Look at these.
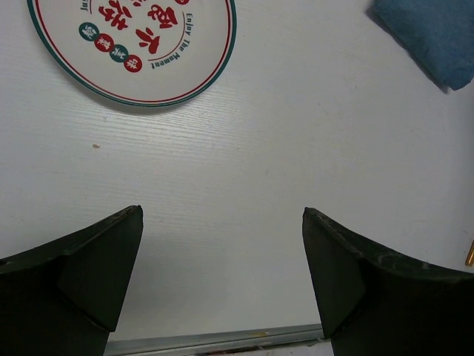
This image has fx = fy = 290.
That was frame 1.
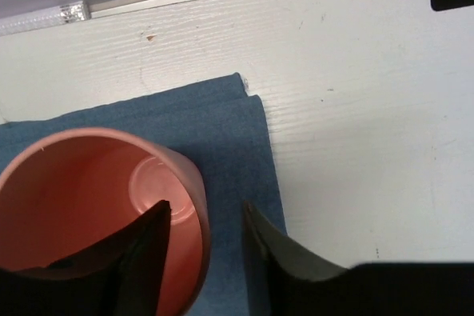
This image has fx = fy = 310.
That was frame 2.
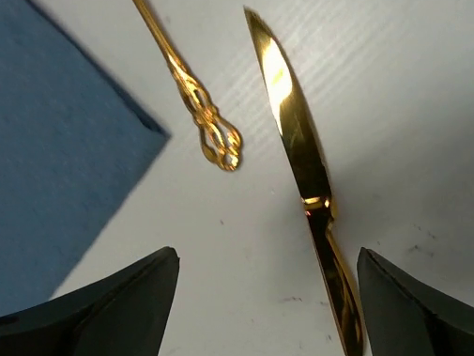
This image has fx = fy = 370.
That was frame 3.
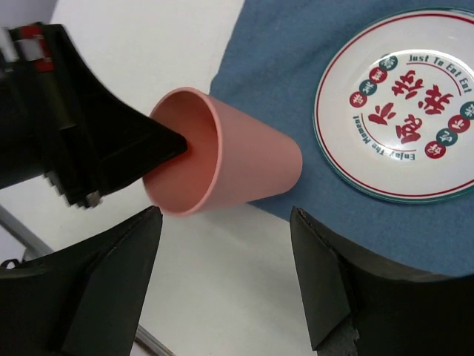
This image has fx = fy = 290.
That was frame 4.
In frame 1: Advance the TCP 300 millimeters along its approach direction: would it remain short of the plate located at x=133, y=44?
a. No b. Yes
a.
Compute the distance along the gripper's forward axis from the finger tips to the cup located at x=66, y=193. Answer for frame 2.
9 millimeters.
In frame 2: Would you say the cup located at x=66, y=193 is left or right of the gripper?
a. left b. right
a.
